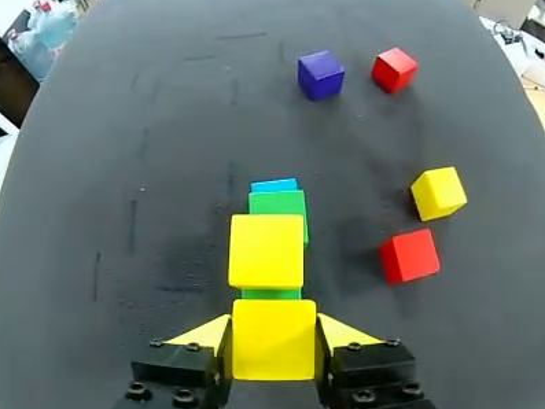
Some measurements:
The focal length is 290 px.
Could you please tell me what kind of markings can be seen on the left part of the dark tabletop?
Dark streaks and scuffs
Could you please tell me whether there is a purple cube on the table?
Yes, there is a purple cube on the table.
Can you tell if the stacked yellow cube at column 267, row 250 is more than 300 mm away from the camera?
nope
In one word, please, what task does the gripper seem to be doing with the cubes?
Stacking
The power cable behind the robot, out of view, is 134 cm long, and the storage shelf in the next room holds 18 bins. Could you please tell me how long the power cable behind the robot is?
The power cable behind the robot is 134 cm long.
